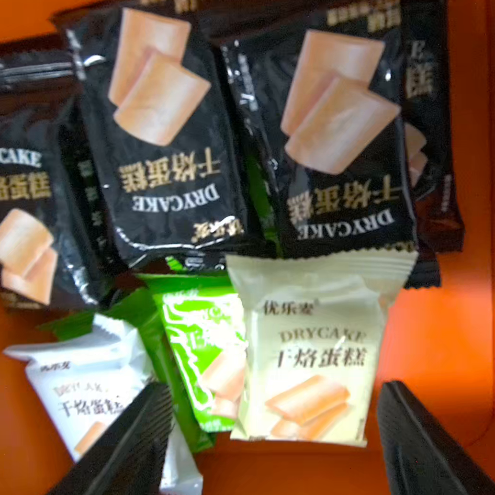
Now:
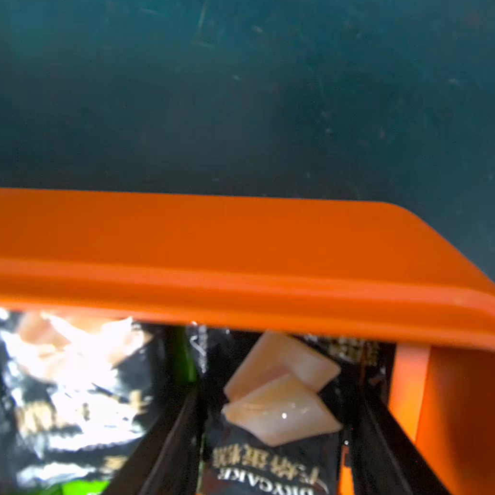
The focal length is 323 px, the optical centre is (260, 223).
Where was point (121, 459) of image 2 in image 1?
[207, 226]
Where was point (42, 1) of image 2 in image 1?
out of view
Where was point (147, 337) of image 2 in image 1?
[209, 88]
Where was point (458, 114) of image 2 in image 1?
out of view
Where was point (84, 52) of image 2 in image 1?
out of view
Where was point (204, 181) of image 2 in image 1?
out of view
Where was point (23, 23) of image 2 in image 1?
out of view
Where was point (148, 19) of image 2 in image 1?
out of view
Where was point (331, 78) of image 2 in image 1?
out of view
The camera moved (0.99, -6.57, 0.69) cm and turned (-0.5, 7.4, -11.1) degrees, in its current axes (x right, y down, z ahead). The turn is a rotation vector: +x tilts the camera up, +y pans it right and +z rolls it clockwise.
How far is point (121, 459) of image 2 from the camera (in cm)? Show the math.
Match in image 1: (207, 226)
Lens distortion: small, but non-square pixels can throw off triangulation
Depth: about 8.8 cm
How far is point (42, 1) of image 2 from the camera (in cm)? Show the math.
Match in image 1: out of view, so can't triangulate
Depth: about 9.7 cm
